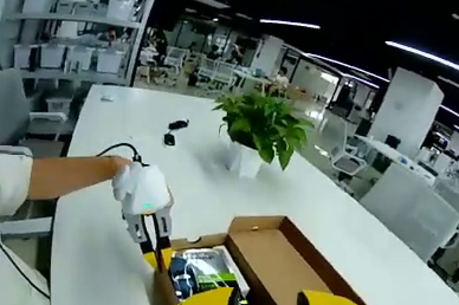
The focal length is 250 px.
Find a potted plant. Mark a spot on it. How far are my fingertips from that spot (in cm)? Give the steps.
Where the fingertips would meet: pixel (280, 280), depth ≈ 12.8 cm
Potted plant: pixel (257, 132), depth ≈ 83.9 cm
Ahead = object depth − fingertip depth = 83.9 − 12.8 = 71.1 cm
Right of the fingertips ≈ -1.8 cm
Down from the fingertips ≈ -21.0 cm
Distance = √(ahead² + right² + down²) = √(71.1² + (-1.8)² + (-21.0)²) = 74.2 cm
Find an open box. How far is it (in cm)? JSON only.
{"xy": [275, 263], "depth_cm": 48.0}
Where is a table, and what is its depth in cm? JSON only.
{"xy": [97, 257], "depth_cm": 41.0}
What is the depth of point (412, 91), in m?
4.434
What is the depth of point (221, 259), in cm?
46.4
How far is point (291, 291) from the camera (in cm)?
42.5
